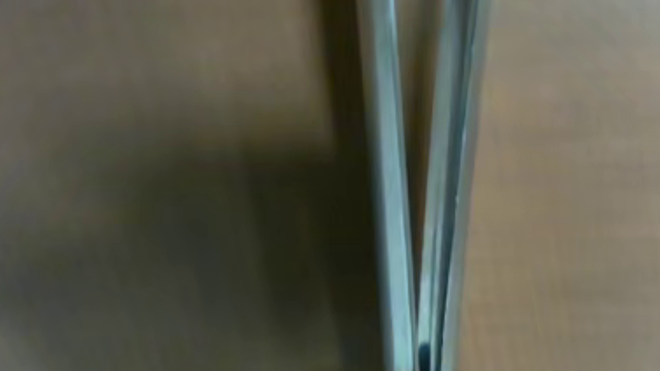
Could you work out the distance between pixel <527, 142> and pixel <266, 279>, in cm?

4.9 cm.

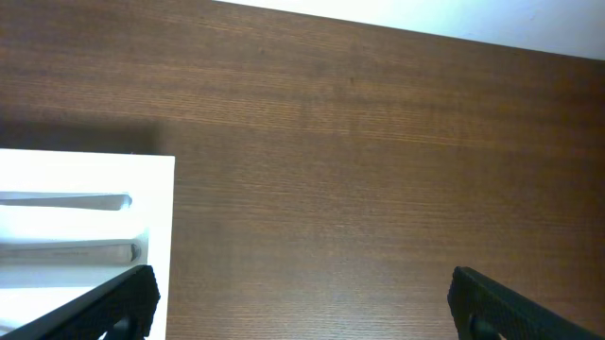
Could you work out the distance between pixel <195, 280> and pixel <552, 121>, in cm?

49.6 cm.

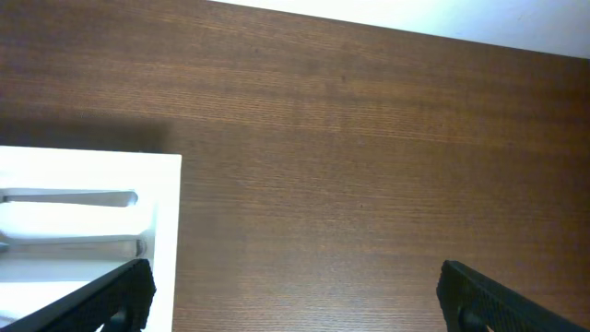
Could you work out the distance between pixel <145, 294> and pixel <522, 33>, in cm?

50.7 cm.

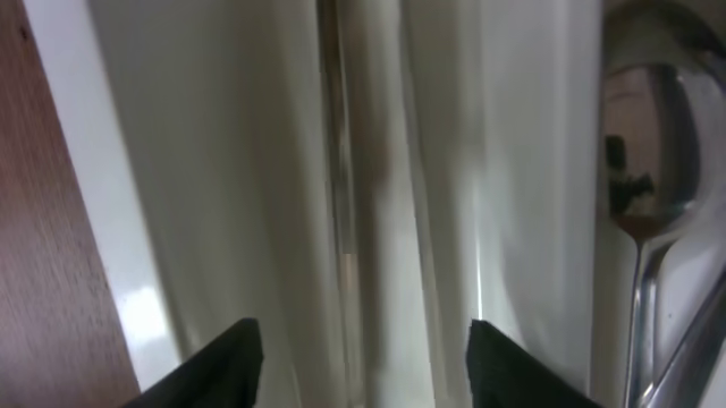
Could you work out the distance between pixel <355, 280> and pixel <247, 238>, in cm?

4.2 cm.

